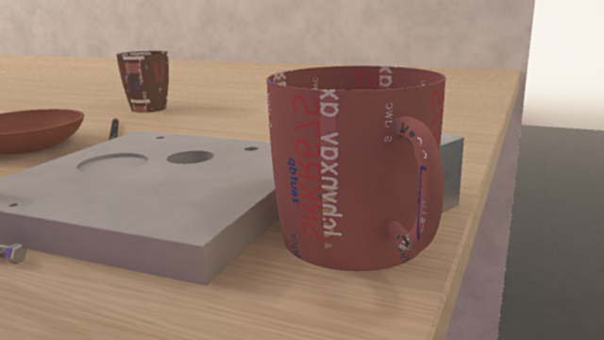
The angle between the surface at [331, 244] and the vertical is 6°.
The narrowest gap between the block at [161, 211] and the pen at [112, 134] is 4 cm.
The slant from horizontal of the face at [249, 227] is 90°.
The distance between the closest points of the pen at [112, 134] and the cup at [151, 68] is 6 cm.
